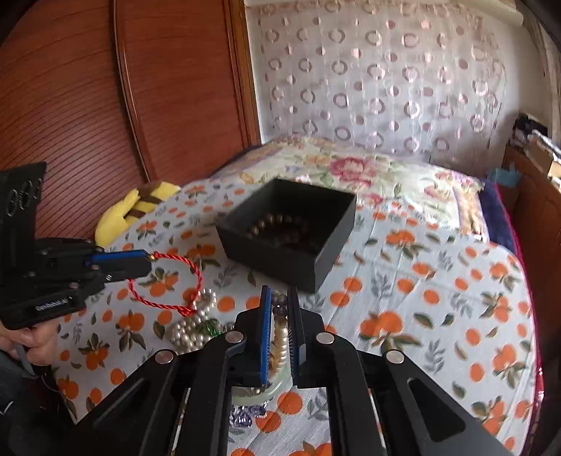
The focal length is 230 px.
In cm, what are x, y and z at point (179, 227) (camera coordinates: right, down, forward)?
(-17.1, -0.2, 35.8)

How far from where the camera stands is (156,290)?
25.3 cm

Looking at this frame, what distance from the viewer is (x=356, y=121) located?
1.817m

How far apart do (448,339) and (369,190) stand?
2.762 ft

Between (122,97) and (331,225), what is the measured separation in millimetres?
947

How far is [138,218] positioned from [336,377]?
26.55 inches

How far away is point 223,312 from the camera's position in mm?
223

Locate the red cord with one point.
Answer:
(166, 282)

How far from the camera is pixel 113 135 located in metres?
0.665

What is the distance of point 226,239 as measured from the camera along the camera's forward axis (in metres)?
0.256

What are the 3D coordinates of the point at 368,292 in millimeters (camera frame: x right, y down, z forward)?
(95, 69, 223)

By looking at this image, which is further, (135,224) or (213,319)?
(135,224)

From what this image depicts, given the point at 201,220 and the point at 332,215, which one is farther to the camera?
the point at 201,220

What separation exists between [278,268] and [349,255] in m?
0.095

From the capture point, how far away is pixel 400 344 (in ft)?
0.555

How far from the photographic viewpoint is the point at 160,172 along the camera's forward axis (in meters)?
0.896

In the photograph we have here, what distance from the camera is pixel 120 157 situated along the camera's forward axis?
72.5 cm

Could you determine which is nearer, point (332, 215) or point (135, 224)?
point (332, 215)
